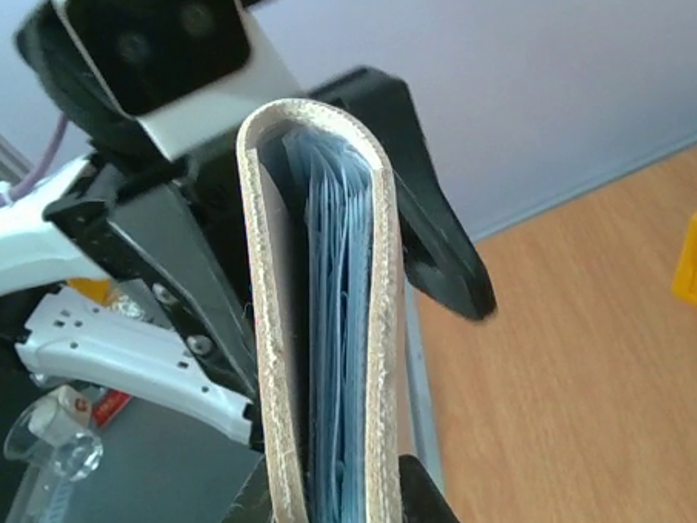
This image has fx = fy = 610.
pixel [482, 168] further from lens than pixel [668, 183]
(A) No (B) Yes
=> (B) Yes
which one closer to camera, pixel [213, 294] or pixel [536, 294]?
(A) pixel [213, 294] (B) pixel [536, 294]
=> (A) pixel [213, 294]
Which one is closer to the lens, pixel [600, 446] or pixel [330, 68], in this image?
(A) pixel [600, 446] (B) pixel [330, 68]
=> (A) pixel [600, 446]
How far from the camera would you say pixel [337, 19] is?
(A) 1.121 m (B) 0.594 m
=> (B) 0.594 m
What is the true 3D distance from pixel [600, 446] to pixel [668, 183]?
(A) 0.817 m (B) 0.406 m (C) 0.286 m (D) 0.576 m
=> (C) 0.286 m
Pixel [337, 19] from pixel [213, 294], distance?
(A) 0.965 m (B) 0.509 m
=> (B) 0.509 m
